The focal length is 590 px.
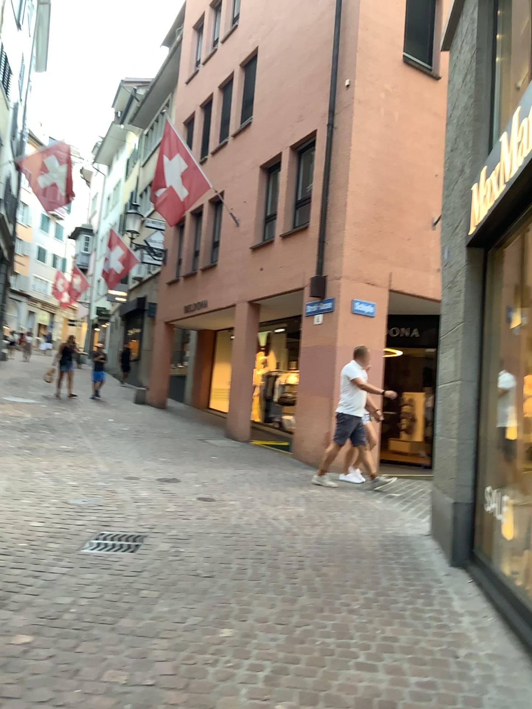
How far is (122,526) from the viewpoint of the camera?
455cm

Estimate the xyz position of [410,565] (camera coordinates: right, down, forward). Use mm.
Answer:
(1014, 1525, 4129)

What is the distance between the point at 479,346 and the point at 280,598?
2353 mm

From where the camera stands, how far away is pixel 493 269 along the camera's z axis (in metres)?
4.50

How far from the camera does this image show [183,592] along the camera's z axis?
11.0ft

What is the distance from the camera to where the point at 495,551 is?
13.0 ft

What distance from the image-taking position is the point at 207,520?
16.0 ft

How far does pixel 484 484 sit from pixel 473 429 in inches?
16.0

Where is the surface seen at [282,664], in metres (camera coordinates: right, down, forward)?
(0.08, 1.40, 2.60)

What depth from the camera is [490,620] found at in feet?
10.5

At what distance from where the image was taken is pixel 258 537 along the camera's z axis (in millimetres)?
4520

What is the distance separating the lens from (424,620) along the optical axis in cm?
316

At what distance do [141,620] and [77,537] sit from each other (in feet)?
4.79

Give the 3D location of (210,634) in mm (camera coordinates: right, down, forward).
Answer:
(-262, 1386, 2848)

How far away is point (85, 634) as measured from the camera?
2779mm
